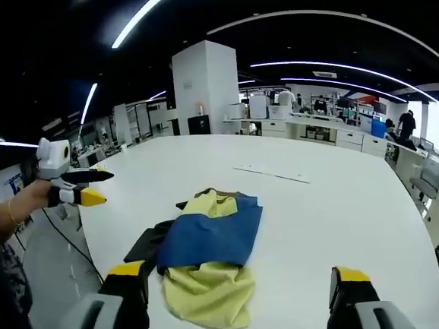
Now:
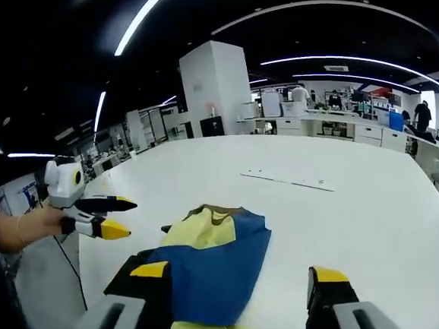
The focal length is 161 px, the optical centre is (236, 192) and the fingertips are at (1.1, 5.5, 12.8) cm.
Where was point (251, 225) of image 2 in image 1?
[248, 202]
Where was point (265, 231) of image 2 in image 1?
[258, 207]
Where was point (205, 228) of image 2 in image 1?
[213, 204]
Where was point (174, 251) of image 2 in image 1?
[192, 218]
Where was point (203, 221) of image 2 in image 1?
[212, 198]
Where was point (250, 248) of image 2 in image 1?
[248, 218]
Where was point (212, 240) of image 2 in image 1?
[218, 212]
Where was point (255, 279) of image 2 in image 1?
[254, 238]
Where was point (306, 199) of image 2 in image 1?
[288, 188]
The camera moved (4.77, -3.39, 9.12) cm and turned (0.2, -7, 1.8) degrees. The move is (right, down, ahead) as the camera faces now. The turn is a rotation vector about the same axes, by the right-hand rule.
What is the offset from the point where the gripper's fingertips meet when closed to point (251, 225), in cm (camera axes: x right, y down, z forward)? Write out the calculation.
Match in image 1: (248, 202)
Lens distortion: small
Without the rotation = (248, 202) rotated by (-0.2, 7, -1.8) degrees = (268, 202)
Disparity in y = 202 - 225 = -23 px
Pixels from centre = 202 - 192 = 10 px
Depth = (focal length * move down - pixels from centre * move ahead) / disparity = (161 * (-3.39) - 10 * 9.12) / (-23) = (-545.79 - 91.2) / (-23) = -636.99 / (-23) = 27.7 cm
Right of the camera: about 2.8 cm
Down from the camera: about 5.8 cm
Offset = (right, down, depth) - fingertips = (2.8, 5.8, 27.7) - (1.1, 5.5, 12.8) = (1.7, 0.3, 14.9) cm
Between the fingers? no
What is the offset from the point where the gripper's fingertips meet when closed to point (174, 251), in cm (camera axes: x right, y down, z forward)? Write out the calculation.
Match in image 1: (192, 218)
Lens distortion: too large to triangulate
Depth: about 21.3 cm
Right of the camera: about -9.1 cm
Down from the camera: about 8.8 cm
Offset = (right, down, depth) - fingertips = (-9.1, 8.8, 21.3) - (1.1, 5.5, 12.8) = (-10.2, 3.3, 8.5) cm
Between the fingers? no
